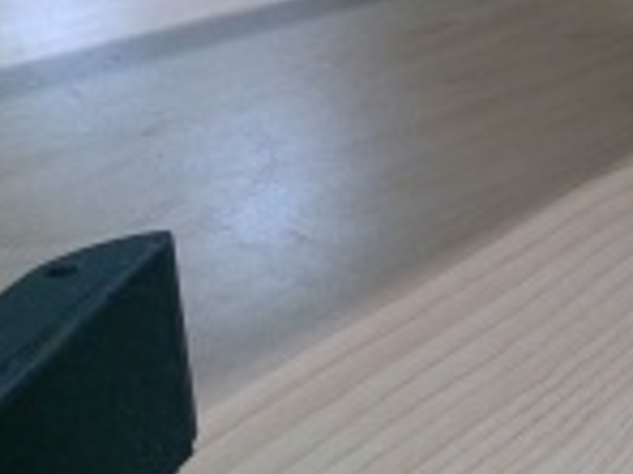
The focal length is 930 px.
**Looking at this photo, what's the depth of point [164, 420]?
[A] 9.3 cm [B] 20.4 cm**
A

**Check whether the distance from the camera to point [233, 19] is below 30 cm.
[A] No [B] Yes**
A

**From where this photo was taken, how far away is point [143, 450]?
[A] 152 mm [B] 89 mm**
B

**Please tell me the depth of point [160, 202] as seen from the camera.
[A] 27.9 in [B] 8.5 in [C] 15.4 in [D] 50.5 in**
C

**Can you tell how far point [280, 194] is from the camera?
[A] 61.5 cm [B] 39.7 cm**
B

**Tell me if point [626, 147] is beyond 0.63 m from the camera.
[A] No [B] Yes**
A

